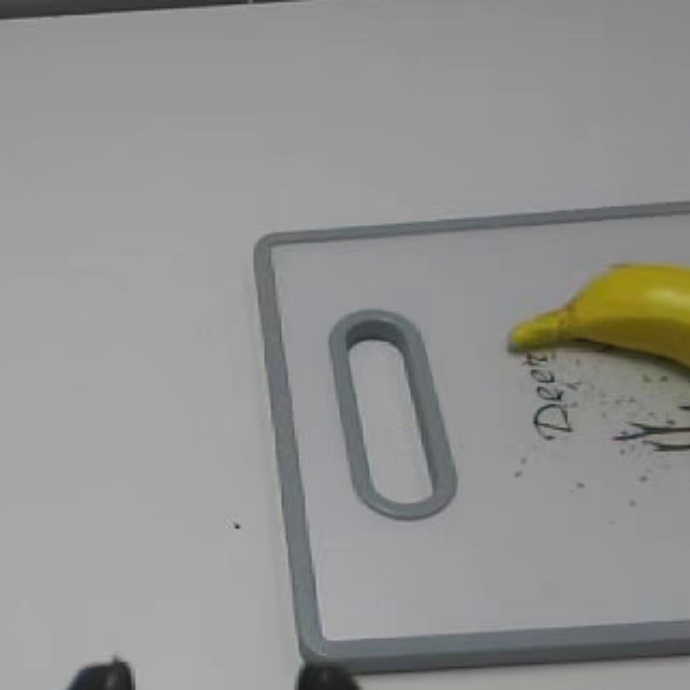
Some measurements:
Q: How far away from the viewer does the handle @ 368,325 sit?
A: The handle @ 368,325 sits about 464 mm away.
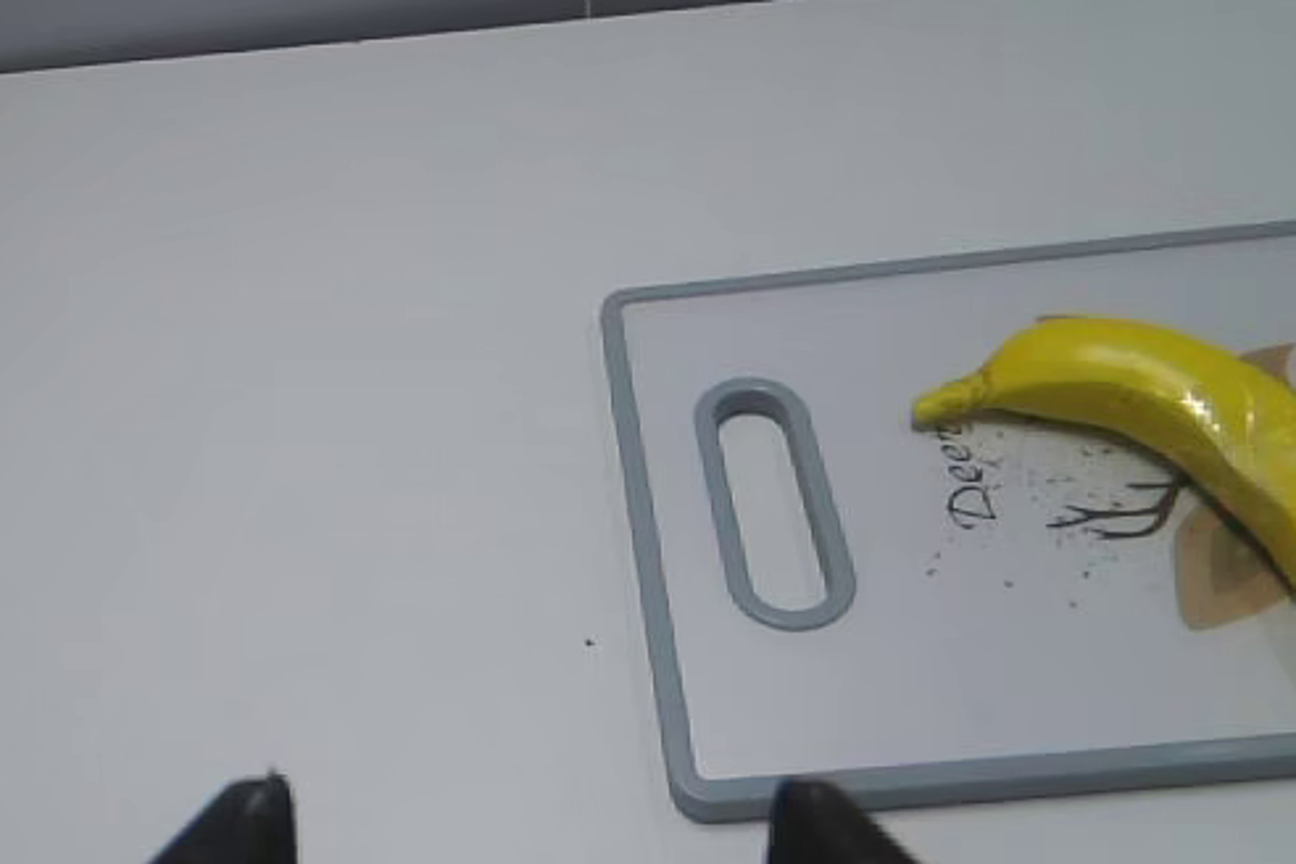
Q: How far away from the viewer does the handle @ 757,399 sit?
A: The handle @ 757,399 sits about 469 mm away.
